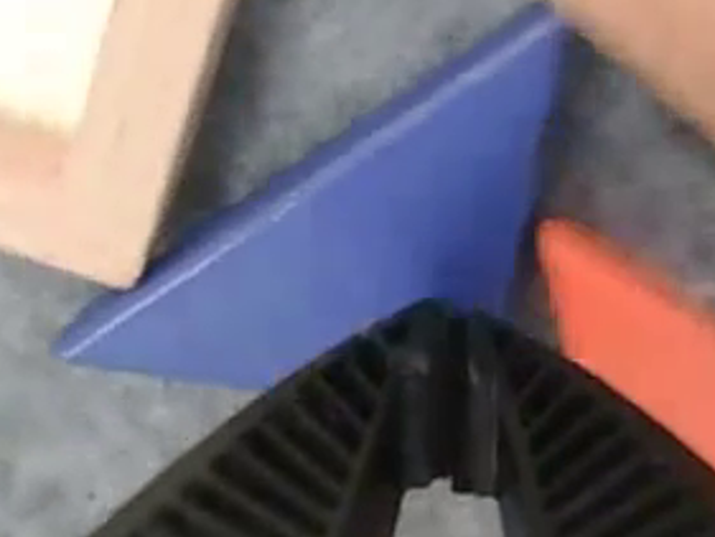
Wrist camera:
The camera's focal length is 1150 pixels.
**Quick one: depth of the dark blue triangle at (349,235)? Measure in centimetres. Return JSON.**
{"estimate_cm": 12.1}

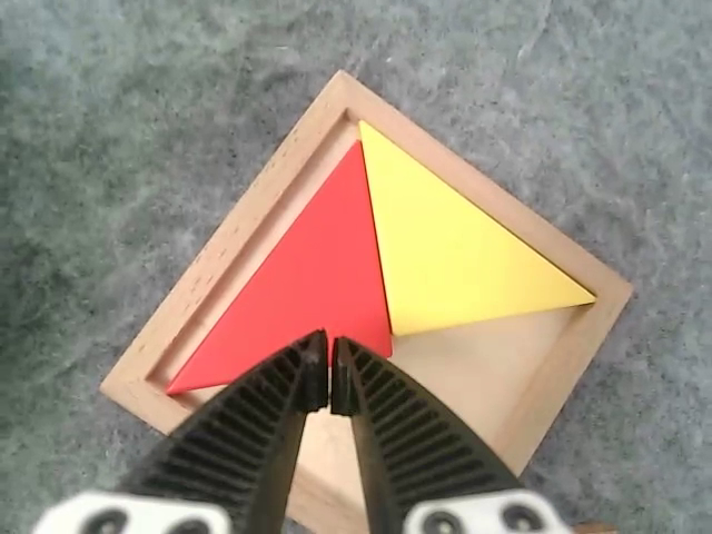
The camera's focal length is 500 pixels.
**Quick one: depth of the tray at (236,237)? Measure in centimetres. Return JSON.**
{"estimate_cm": 15.5}

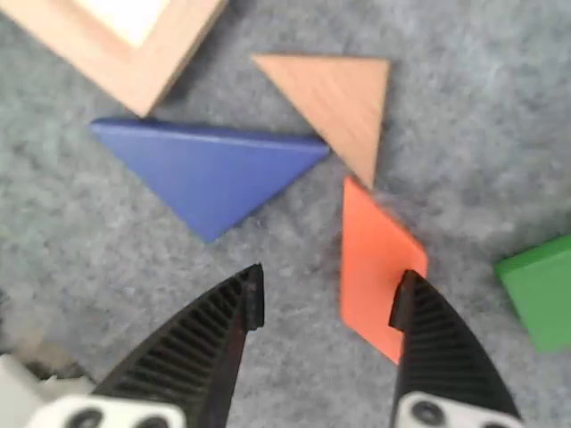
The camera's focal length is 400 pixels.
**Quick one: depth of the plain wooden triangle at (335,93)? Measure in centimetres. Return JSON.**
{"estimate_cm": 10.3}

